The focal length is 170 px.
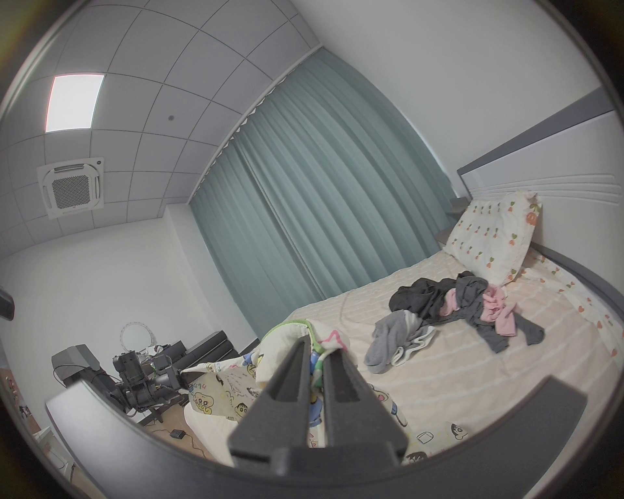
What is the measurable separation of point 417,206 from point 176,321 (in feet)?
11.681

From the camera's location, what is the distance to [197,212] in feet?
8.937

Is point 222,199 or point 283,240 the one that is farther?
point 222,199

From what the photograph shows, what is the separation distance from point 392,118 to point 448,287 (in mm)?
1546

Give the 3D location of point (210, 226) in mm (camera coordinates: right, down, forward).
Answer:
(-1737, -394, 2605)

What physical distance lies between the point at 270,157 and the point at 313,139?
0.580 m

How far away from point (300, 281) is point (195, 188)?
2.527 meters

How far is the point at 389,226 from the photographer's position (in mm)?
1481

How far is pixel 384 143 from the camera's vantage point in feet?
4.350

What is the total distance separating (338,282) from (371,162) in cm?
127.5

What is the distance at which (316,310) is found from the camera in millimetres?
1503

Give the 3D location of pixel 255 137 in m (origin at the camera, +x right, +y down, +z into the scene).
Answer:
(-0.726, -1.443, 1.868)

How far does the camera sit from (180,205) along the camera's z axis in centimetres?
264.8

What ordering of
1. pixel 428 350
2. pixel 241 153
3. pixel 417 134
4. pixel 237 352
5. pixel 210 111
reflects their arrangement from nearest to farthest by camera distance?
1. pixel 428 350
2. pixel 417 134
3. pixel 210 111
4. pixel 241 153
5. pixel 237 352

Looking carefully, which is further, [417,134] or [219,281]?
[219,281]

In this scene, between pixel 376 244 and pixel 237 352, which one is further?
pixel 237 352

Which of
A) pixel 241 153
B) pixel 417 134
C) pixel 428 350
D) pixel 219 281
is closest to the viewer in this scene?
pixel 428 350

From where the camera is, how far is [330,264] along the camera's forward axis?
1.821 meters

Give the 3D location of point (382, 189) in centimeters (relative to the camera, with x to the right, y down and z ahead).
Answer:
(65.9, -55.1, 143.5)

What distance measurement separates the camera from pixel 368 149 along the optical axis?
1.402 metres

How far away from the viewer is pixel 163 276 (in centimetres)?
225.2

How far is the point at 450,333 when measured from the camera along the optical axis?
1.414ft

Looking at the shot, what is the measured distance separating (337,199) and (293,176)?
56.9 centimetres
